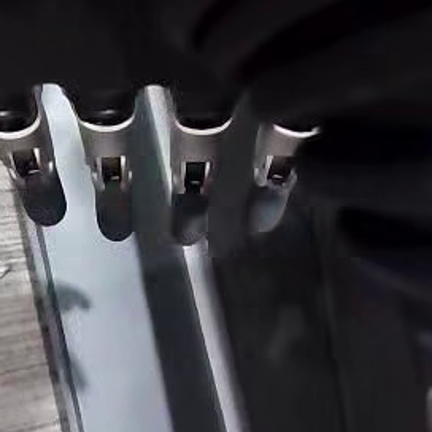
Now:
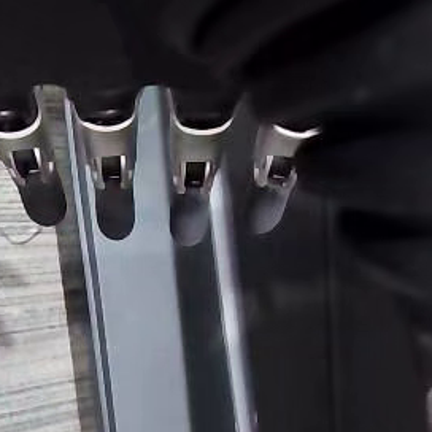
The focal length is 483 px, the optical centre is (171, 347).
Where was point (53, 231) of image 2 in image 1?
[24, 267]
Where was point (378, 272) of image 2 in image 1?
on the gripper
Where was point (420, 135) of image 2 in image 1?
on the gripper
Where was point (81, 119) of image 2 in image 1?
on the gripper
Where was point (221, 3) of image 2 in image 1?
on the gripper
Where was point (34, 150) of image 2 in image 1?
on the gripper
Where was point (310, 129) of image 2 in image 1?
on the gripper
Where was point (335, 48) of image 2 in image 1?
on the gripper
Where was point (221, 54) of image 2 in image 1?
on the gripper
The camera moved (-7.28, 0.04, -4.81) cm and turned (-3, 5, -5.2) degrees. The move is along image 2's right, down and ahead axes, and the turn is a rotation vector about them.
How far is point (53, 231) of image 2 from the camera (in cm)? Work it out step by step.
In image 1: (24, 267)
Lens distortion: small
With the camera's turn undone = (24, 267) rotated by (3, -5, 5.2) degrees = (-16, 222)
Disparity in x = -16 - 53 = -69 px
Pixels from centre = -16 - 171 = -187 px
Depth = (focal length * move right - pixels from centre * move ahead) / disparity = (483 * (-7.28) - (-187) * (-4.81)) / (-69) = (-3516.24 - 899.47) / (-69) = -4415.71 / (-69) = 64.0 cm
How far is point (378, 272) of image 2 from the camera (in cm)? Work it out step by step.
In image 1: it moves with the camera, so can't triangulate
Depth: about 7.8 cm
